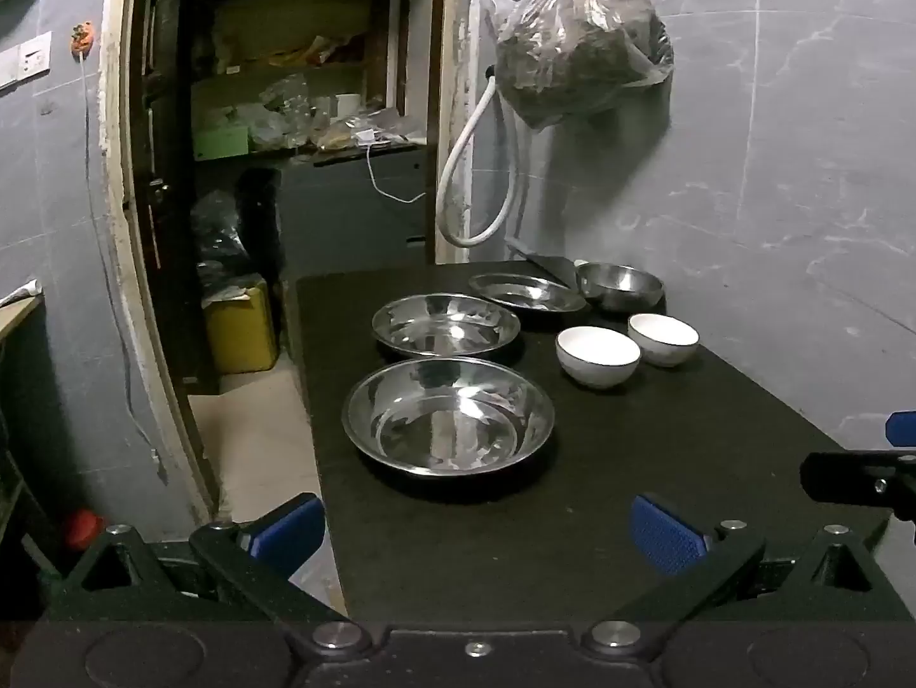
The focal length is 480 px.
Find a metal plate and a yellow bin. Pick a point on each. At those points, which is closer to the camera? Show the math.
Metal plate: at (431, 416), depth ~ 39.4 cm
Yellow bin: at (241, 333), depth ~ 171.7 cm
Comparison: 39.4 < 171.7
Closer to the camera: metal plate
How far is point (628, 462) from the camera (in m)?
0.366
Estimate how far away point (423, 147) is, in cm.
127.3
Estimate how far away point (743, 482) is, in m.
0.343
